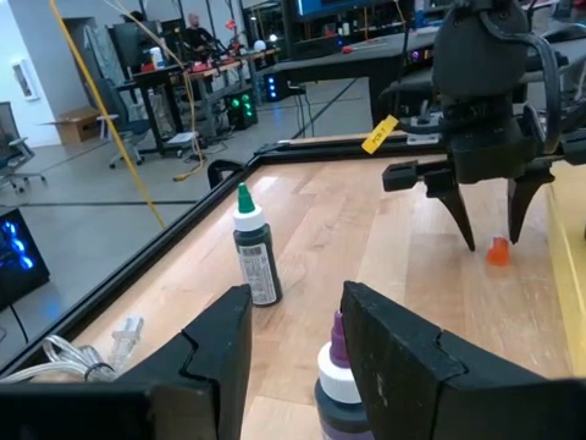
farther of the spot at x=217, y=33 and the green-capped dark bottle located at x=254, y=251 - the spot at x=217, y=33
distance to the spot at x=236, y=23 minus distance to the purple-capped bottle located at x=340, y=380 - 4.00 m
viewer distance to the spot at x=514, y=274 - 0.38 m
